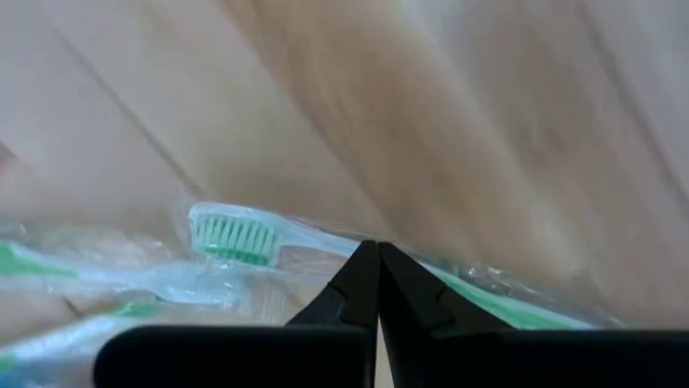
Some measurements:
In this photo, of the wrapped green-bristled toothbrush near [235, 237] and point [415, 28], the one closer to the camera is point [415, 28].
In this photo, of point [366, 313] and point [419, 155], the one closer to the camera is point [366, 313].
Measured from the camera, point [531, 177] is 106 mm away.
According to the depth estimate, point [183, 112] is 107 mm from the camera.
